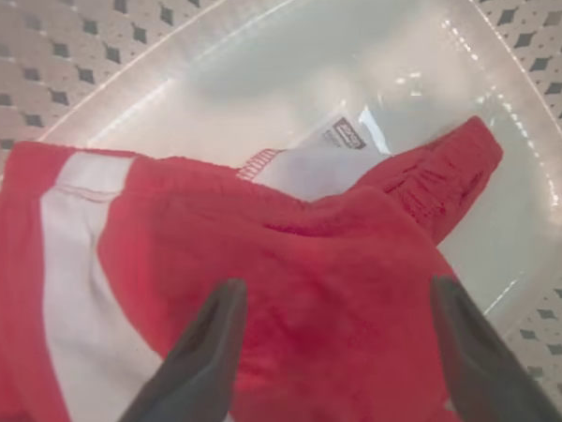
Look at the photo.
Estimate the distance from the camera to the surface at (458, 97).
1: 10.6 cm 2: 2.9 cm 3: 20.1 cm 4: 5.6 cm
3
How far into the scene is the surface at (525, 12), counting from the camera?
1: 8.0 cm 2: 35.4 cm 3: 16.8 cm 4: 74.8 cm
3
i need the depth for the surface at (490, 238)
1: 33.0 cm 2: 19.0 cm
2
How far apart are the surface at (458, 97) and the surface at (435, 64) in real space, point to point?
1.8 cm
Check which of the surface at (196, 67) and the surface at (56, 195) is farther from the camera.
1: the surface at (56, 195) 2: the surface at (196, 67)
2
